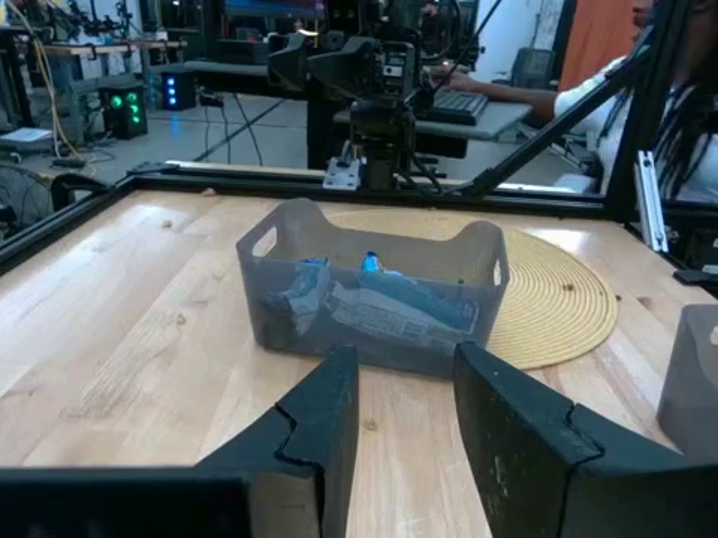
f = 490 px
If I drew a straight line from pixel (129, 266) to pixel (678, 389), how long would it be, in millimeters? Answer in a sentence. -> Pixel (129, 266) and pixel (678, 389) are 492 millimeters apart.
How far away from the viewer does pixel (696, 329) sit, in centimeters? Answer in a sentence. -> Pixel (696, 329) has a depth from the camera of 31.6 centimeters.
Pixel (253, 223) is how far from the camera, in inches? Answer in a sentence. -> Pixel (253, 223) has a depth from the camera of 24.8 inches.
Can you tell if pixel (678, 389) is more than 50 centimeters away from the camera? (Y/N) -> N
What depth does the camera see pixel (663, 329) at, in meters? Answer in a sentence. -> Pixel (663, 329) is at a depth of 0.448 meters.
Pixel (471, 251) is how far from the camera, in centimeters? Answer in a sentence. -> The estimated depth of pixel (471, 251) from the camera is 43.7 centimeters.
